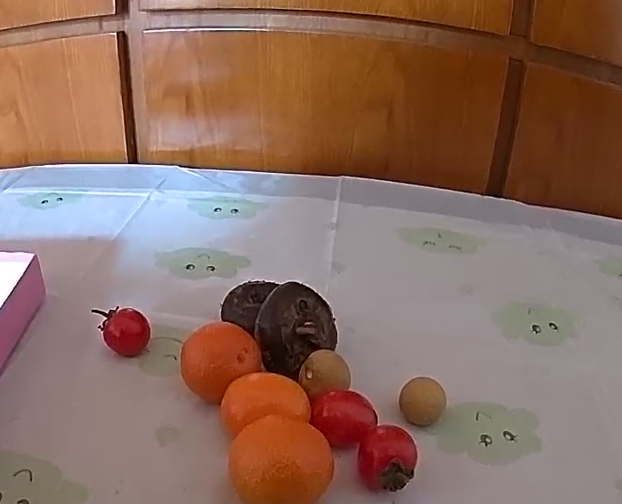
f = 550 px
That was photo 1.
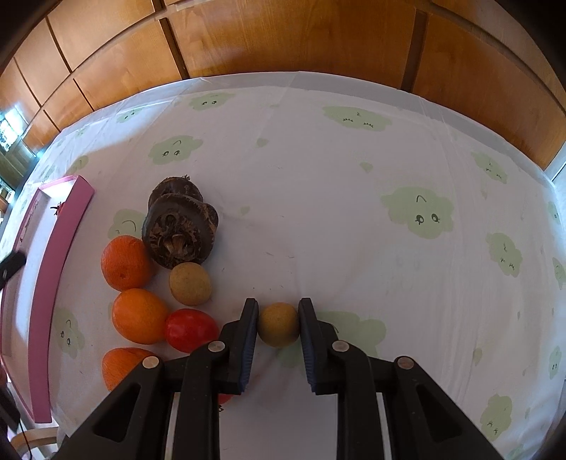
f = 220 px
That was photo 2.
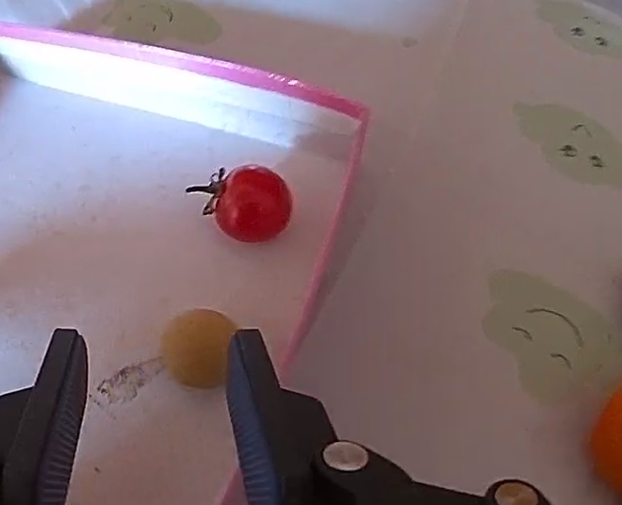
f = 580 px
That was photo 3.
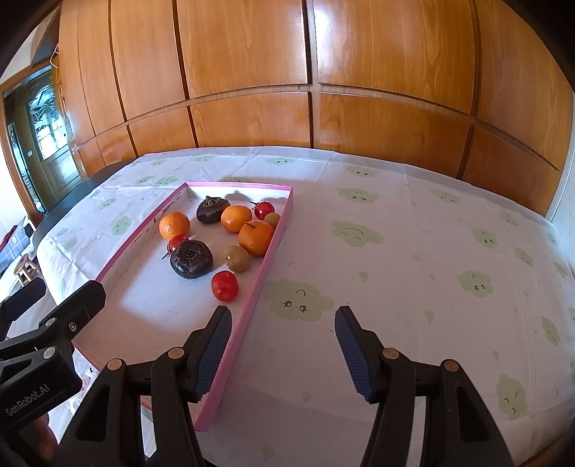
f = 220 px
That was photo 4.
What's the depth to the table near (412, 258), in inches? From the lens, the table near (412, 258) is about 9.2 inches away.
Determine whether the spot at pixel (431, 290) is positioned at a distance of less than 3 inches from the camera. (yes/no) no
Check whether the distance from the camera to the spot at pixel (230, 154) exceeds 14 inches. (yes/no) yes
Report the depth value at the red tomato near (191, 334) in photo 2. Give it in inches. The range from the camera to the red tomato near (191, 334) in photo 2 is 4.0 inches.
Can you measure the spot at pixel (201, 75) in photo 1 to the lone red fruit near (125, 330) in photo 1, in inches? The Euclidean distance from the spot at pixel (201, 75) in photo 1 to the lone red fruit near (125, 330) in photo 1 measures 13.2 inches.
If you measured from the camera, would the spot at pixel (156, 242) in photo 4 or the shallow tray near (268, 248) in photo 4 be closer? Between the spot at pixel (156, 242) in photo 4 and the shallow tray near (268, 248) in photo 4, the one more in the foreground is the shallow tray near (268, 248) in photo 4.
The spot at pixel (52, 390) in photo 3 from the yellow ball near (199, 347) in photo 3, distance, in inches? Going straight from the spot at pixel (52, 390) in photo 3 to the yellow ball near (199, 347) in photo 3 covers 3.0 inches.
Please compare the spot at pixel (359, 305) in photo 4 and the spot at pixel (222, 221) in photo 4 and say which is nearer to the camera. Out of the spot at pixel (359, 305) in photo 4 and the spot at pixel (222, 221) in photo 4, closest to the camera is the spot at pixel (359, 305) in photo 4.
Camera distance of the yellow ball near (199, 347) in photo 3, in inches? The yellow ball near (199, 347) in photo 3 has a depth from the camera of 6.5 inches.
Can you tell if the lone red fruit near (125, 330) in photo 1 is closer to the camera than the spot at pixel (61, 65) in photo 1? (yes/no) yes
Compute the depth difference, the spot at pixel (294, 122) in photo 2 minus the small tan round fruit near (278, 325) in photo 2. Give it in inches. The depth offset of the spot at pixel (294, 122) in photo 2 relative to the small tan round fruit near (278, 325) in photo 2 is 3.4 inches.
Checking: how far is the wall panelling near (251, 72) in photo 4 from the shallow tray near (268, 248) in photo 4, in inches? The segment joining the wall panelling near (251, 72) in photo 4 and the shallow tray near (268, 248) in photo 4 has a length of 19.0 inches.
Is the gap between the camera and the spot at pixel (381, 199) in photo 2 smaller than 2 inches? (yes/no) no
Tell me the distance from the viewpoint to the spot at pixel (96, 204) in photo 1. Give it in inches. Seen from the camera, the spot at pixel (96, 204) in photo 1 lies at a depth of 18.1 inches.
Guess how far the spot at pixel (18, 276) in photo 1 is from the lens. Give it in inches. Measured from the camera, the spot at pixel (18, 276) in photo 1 is 11.3 inches away.
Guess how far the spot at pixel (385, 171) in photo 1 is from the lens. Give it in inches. The spot at pixel (385, 171) in photo 1 sits 22.1 inches from the camera.
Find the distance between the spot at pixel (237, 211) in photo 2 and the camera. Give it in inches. The distance from the camera to the spot at pixel (237, 211) in photo 2 is 6.0 inches.
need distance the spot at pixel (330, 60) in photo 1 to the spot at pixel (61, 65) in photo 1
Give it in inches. The spot at pixel (61, 65) in photo 1 lies at a distance from the spot at pixel (330, 60) in photo 1 of about 11.2 inches.
